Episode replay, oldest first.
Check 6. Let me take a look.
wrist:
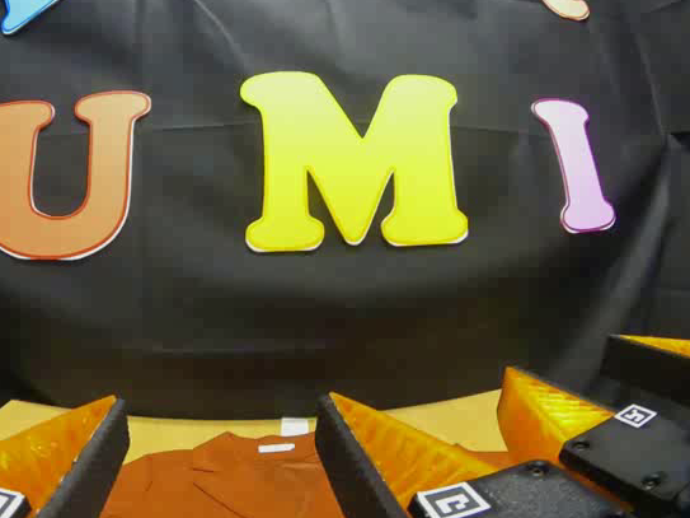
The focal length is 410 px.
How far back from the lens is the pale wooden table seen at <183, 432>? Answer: Approximately 57.0 centimetres
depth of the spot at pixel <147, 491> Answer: Approximately 39.9 centimetres
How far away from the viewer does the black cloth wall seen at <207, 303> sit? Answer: Approximately 55.1 centimetres
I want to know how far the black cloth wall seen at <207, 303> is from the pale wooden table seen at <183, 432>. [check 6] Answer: Approximately 25.8 centimetres
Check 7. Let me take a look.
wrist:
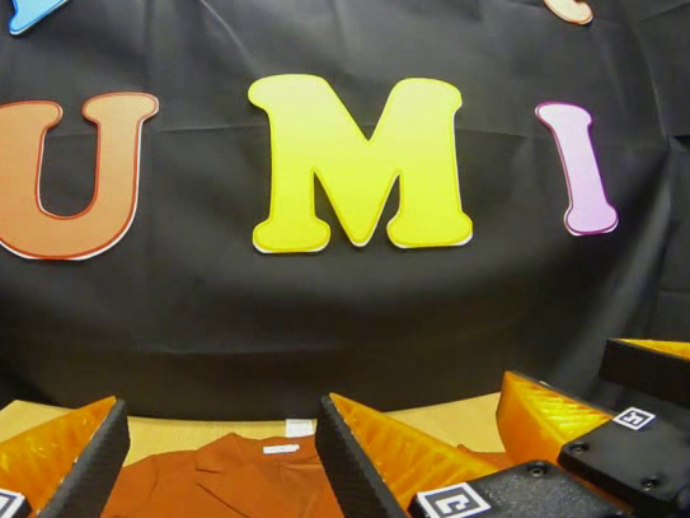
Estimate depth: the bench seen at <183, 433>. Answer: Approximately 57.1 centimetres
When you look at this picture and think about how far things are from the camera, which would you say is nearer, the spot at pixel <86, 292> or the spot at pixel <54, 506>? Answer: The spot at pixel <54, 506>
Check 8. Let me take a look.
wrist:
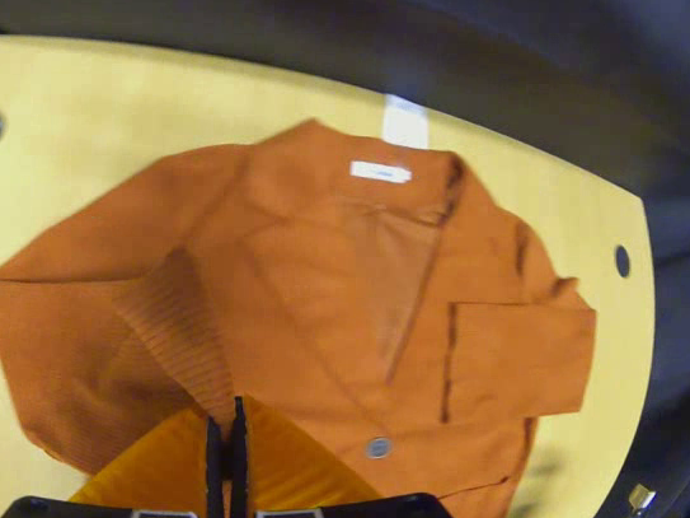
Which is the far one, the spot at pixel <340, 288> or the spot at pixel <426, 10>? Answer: The spot at pixel <340, 288>
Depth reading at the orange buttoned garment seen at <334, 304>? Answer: Approximately 32.1 centimetres
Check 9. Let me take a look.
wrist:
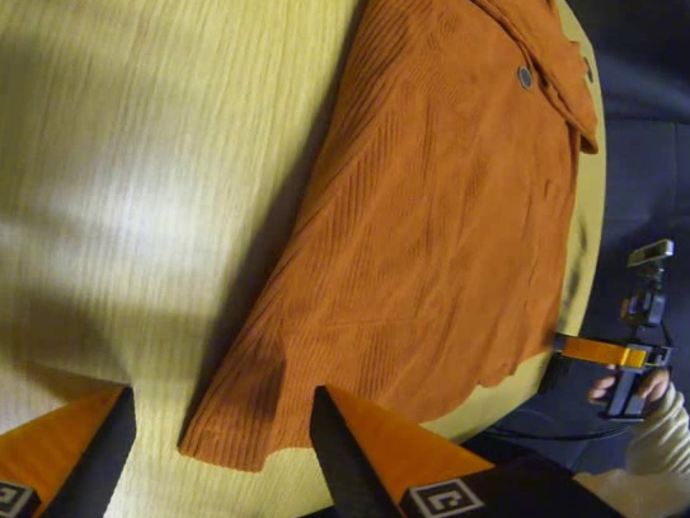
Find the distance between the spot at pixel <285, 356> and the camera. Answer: Approximately 16.7 centimetres
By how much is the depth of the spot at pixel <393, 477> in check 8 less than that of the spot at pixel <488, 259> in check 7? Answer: 35.3 centimetres
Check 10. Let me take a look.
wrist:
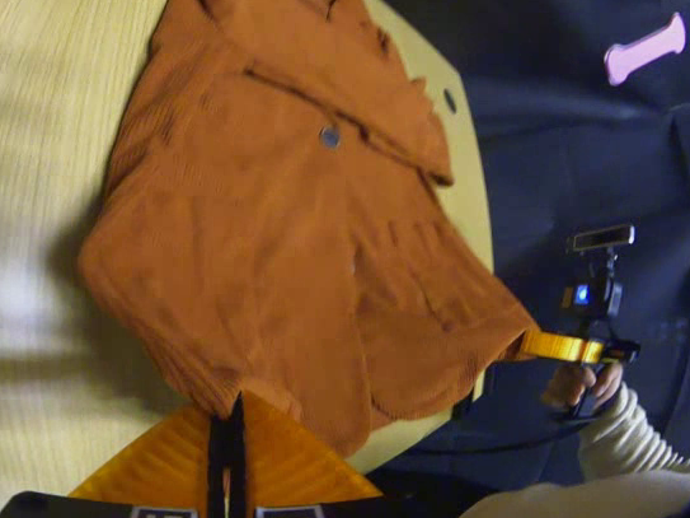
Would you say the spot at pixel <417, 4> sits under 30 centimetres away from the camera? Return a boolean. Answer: False
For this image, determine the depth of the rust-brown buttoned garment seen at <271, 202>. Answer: Approximately 25.2 centimetres
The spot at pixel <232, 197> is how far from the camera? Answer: Approximately 22.4 centimetres
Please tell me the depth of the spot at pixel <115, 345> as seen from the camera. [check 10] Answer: Approximately 17.6 centimetres
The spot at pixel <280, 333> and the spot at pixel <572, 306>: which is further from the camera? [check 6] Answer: The spot at pixel <572, 306>
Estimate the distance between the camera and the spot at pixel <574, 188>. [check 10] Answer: Approximately 93.5 centimetres
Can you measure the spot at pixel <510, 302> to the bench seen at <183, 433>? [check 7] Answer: Approximately 61.3 centimetres
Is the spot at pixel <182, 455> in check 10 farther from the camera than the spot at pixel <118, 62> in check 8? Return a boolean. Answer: False
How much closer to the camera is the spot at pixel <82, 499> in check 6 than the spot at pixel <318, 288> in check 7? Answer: 51.5 centimetres
